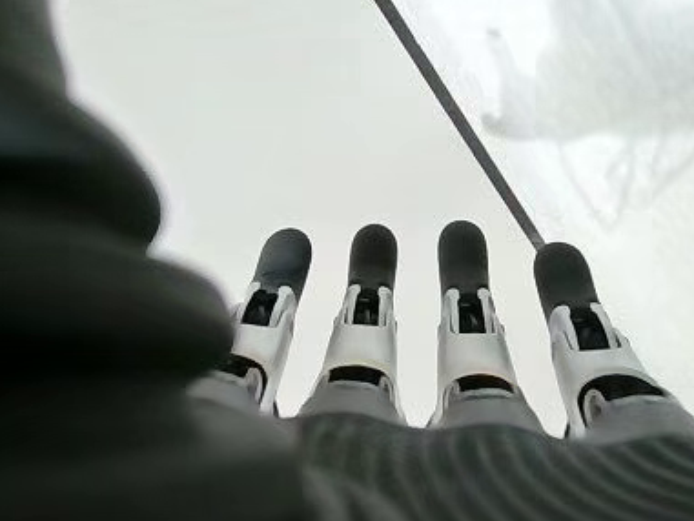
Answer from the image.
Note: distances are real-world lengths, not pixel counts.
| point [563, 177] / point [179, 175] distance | 41.9 cm. |
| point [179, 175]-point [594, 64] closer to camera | Point [179, 175]. |
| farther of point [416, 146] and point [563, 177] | Point [563, 177]. |
